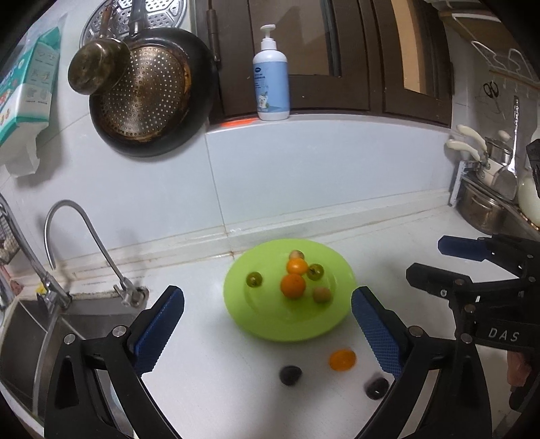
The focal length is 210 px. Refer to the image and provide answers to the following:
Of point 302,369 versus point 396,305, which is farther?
point 396,305

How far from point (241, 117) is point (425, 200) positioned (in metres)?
0.545

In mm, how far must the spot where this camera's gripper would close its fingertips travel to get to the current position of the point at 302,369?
186

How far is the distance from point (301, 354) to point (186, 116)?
376mm

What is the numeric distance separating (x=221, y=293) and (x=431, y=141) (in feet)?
2.064

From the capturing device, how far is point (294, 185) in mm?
396

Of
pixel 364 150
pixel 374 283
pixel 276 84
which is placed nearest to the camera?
pixel 276 84

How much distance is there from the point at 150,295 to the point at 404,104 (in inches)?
29.98

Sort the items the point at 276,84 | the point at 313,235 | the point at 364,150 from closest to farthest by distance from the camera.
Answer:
the point at 276,84 → the point at 364,150 → the point at 313,235

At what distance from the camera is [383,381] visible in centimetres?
17.1

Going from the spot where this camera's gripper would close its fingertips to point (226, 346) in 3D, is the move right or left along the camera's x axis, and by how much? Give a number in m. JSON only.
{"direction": "left", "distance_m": 0.060}

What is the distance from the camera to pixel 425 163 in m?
0.425

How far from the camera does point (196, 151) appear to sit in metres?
0.322

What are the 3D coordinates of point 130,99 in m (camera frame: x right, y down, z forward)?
(-0.200, -0.190, 0.209)

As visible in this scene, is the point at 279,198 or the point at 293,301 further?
the point at 279,198

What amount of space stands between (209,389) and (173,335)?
0.112 meters

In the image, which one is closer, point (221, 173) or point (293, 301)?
point (293, 301)

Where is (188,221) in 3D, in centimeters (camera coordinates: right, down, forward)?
(-15.7, -1.5, 39.3)

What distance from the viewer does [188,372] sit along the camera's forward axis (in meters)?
0.228

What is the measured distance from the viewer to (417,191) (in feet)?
1.555

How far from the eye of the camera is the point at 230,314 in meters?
0.292

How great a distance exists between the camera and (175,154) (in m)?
0.316

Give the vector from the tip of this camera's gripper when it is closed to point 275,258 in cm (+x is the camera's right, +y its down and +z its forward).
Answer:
(1.5, 2.1, 26.7)

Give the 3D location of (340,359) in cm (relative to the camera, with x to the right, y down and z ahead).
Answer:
(9.1, 16.1, 21.0)

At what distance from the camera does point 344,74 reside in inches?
13.35

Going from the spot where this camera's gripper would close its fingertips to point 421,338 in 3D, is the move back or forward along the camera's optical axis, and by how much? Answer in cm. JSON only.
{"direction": "back", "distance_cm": 7.5}

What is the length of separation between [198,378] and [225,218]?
0.969 ft
